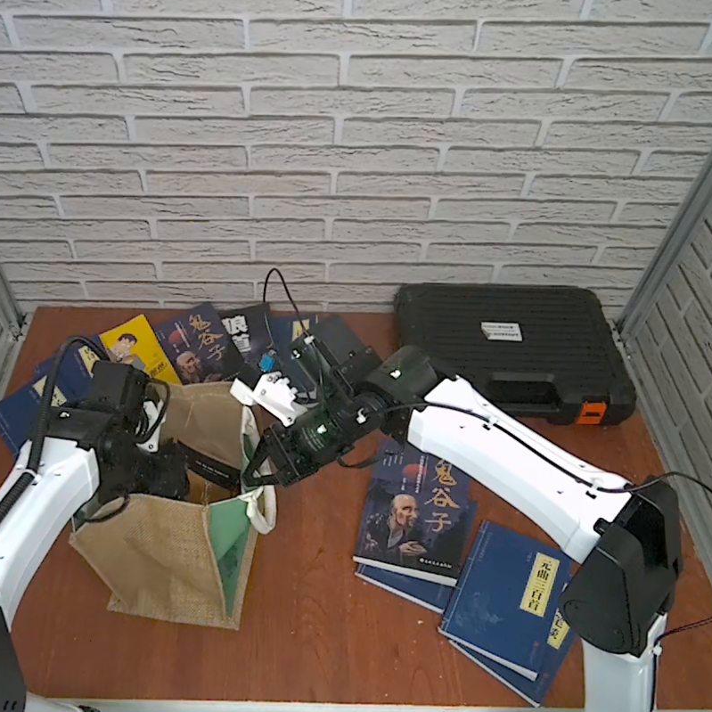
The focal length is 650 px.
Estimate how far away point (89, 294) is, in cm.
123.1
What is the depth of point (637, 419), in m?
1.088
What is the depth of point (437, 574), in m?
0.892
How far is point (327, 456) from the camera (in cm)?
69.5
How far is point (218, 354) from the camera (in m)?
1.134
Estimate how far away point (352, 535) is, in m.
0.952
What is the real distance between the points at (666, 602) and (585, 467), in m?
0.139
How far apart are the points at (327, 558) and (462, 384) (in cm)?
44.5
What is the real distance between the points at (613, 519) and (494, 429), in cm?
11.2
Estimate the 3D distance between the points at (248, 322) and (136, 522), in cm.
49.3
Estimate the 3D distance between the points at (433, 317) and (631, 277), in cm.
37.1
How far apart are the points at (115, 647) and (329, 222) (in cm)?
74.3
